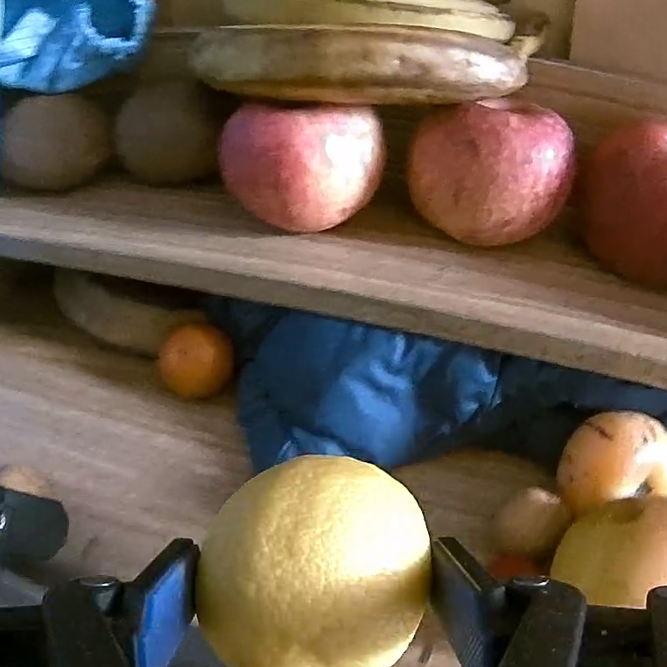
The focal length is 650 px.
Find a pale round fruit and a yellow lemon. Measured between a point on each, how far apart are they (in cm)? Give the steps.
Pale round fruit: pixel (615, 453), depth ≈ 20.5 cm
Yellow lemon: pixel (314, 559), depth ≈ 11.6 cm
Difference in the image plane ≈ 10.3 cm
Depth difference = 20.5 − 11.6 = 8.9 cm
Total distance = √(difference in the image plane² + depth difference²) = √(10.3² + 8.9²) = 13.6 cm
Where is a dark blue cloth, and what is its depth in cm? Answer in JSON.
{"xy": [324, 386], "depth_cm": 23.9}
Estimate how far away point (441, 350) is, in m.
0.23
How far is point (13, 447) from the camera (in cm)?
25.7
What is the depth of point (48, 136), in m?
0.27
